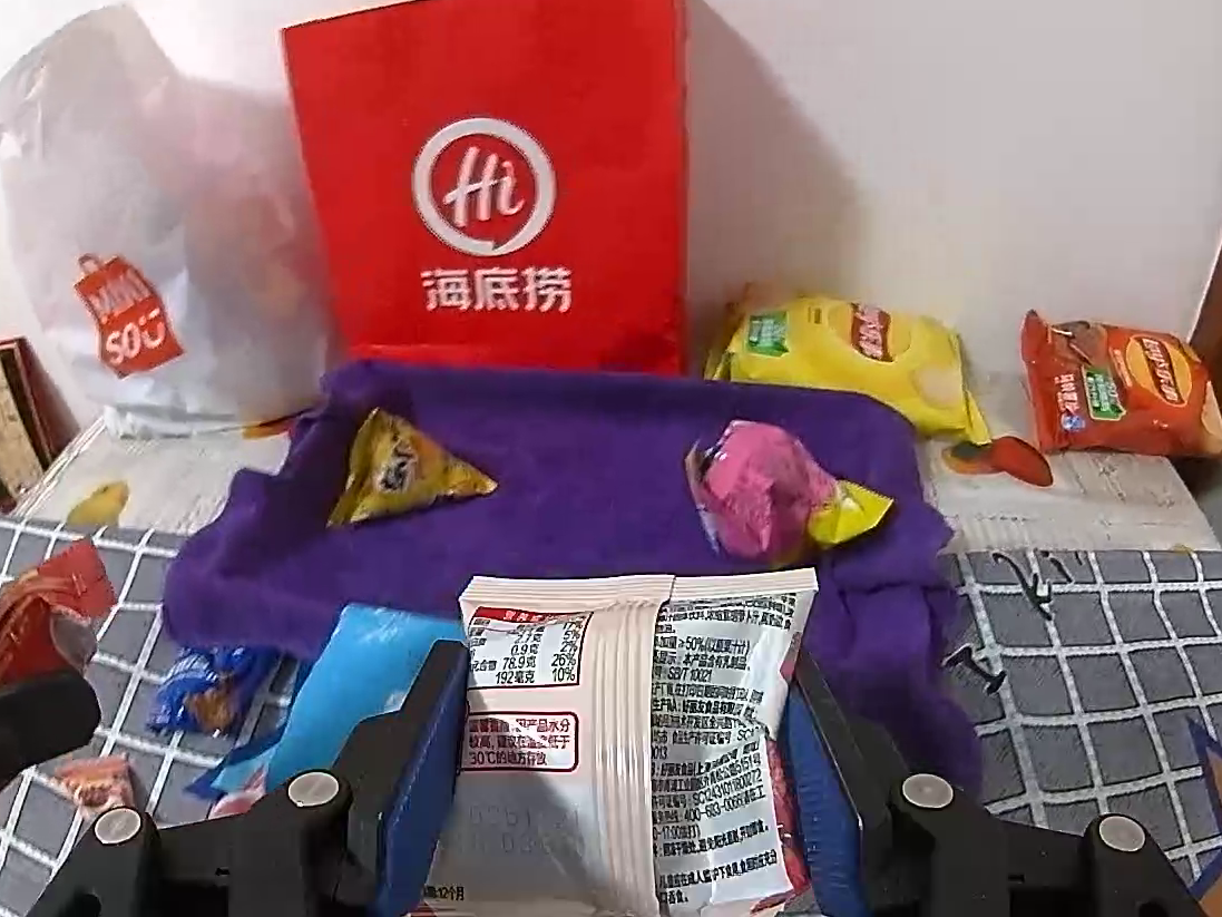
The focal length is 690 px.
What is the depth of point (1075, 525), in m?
0.351
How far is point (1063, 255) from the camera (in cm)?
42.4
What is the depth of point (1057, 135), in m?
0.366
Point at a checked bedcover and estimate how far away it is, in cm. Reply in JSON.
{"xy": [1154, 651], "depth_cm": 27.1}
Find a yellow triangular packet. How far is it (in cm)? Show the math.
Pixel: (402, 484)
Endpoints: (391, 414), (414, 511)
Size in pixels = √((414 - 391)² + (511 - 414)²) = 100 px
True size ≈ 5.4 cm
Distance from the camera = focal length · true size / size in pixels = 690 · 5.4 / 100 = 37.3 cm
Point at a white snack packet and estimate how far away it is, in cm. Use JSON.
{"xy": [636, 751], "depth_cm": 9.6}
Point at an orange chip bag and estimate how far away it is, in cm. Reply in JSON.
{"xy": [1121, 389], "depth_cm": 39.5}
